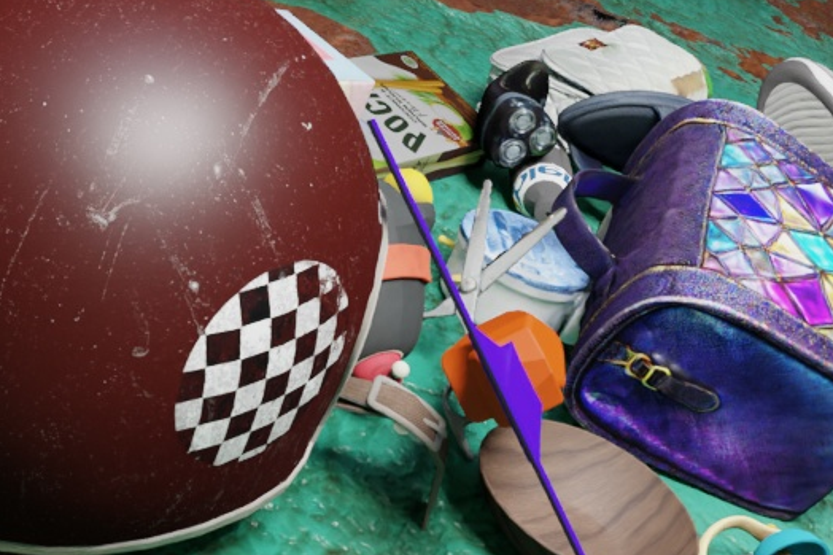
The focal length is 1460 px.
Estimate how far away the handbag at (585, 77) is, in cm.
121.9
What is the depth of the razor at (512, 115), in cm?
107.7
